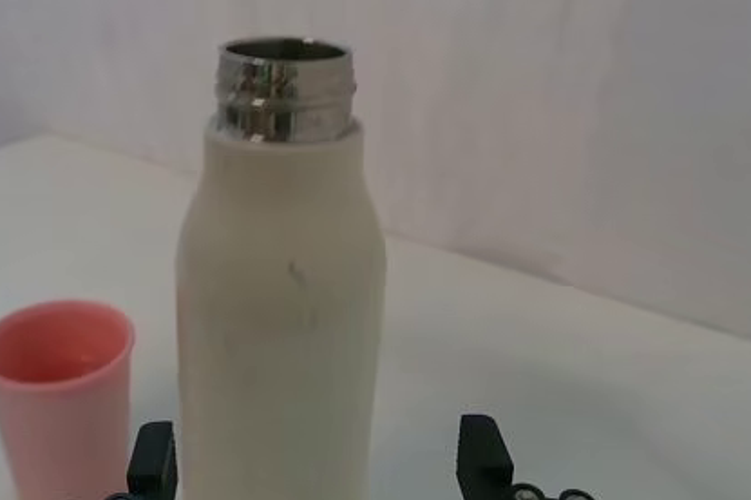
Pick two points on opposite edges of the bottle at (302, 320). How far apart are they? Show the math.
True size ≈ 6.0 cm
Edges: (178, 320), (380, 320)
Size in the image = 380 - 178 = 202 px
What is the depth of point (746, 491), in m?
0.35
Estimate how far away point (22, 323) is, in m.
0.33
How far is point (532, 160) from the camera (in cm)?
51.6
